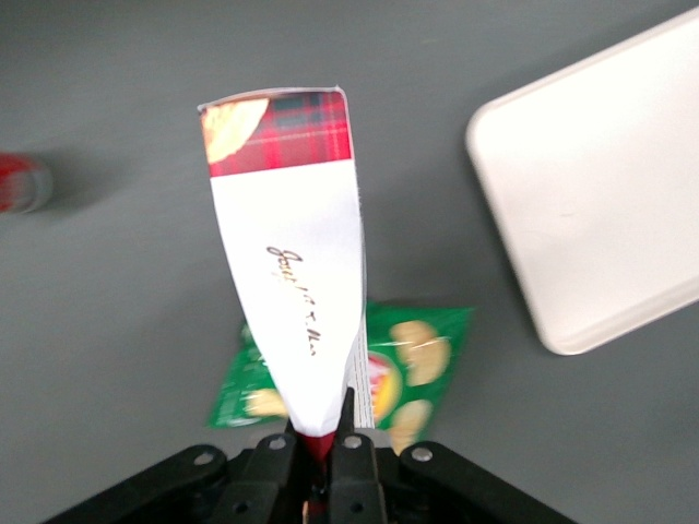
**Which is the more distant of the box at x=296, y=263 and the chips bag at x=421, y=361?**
The chips bag is the more distant one.

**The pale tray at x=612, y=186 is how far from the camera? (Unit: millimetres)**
Estimated at 412 millimetres.

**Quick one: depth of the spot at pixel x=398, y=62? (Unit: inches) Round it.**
Approximately 15 inches.

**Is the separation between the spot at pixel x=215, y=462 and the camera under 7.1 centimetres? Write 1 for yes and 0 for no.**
0

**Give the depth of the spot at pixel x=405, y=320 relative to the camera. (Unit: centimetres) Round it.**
36 centimetres from the camera.

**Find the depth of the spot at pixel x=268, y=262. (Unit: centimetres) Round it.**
Depth: 13 centimetres.

